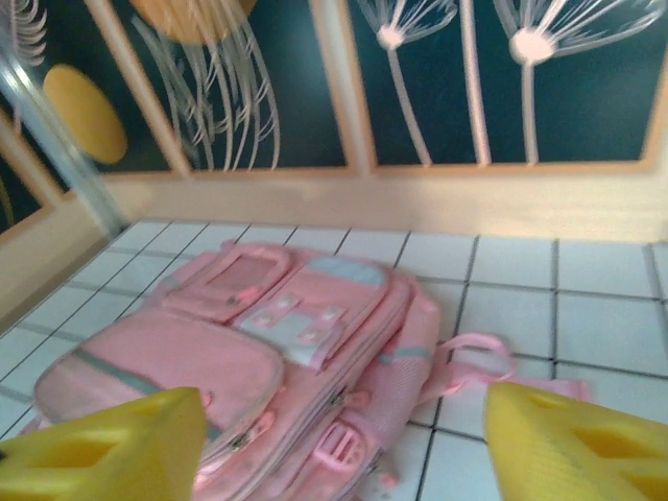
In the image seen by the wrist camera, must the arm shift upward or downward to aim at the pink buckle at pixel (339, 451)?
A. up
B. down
B.

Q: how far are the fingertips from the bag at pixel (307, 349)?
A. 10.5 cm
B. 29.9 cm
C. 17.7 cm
B.

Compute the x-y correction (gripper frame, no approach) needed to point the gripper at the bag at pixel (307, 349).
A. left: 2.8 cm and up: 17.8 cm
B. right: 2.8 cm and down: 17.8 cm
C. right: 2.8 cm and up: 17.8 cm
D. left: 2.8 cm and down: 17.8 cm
D.

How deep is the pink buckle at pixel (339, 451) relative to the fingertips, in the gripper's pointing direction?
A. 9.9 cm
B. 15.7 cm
B.

